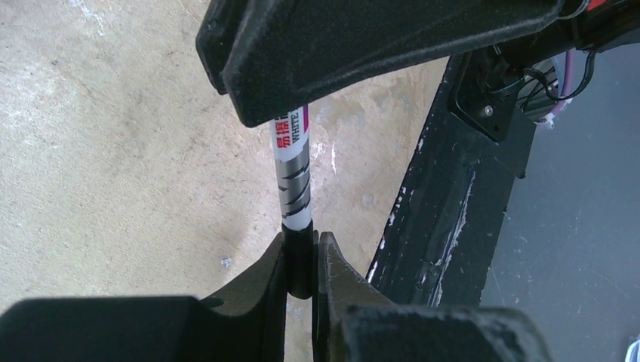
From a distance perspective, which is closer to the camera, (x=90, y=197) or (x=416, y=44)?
(x=416, y=44)

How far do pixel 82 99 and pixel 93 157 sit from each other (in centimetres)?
3.1

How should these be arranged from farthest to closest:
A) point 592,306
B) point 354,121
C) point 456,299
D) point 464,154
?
point 592,306, point 464,154, point 456,299, point 354,121

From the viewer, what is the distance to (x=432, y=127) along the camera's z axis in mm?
277

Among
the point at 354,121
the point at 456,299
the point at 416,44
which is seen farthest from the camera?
the point at 456,299

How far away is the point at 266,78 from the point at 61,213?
0.535ft

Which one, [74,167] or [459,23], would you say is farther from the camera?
[74,167]

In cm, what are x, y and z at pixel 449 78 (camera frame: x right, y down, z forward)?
(11.2, -9.5, 29.0)

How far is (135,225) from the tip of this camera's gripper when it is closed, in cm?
10.0

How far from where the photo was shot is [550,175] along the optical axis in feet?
1.112

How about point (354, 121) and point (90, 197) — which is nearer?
point (90, 197)

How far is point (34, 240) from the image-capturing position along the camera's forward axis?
0.158m

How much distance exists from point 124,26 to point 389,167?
19.6cm

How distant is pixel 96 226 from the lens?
0.169m

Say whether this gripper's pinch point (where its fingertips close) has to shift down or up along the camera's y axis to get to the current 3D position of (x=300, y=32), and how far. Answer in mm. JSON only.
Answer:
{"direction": "up", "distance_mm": 52}

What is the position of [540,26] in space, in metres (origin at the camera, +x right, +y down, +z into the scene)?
(0.051, -0.037, 0.076)

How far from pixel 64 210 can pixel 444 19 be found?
191 mm

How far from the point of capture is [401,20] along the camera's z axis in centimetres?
6.8

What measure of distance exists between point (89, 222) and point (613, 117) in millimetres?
554

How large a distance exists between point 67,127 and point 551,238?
0.411 m

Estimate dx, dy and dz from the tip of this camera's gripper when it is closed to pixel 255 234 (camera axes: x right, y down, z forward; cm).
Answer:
(-3.6, 0.8, 5.7)

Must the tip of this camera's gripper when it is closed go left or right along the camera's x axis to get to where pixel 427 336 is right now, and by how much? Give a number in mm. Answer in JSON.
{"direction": "right", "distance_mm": 18}

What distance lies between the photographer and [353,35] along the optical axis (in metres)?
0.066

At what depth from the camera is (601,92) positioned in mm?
400

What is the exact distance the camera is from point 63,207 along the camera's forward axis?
6.43 inches

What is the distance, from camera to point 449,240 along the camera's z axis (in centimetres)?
27.0

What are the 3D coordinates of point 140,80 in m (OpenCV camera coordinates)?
(-0.105, -0.059, 0.184)
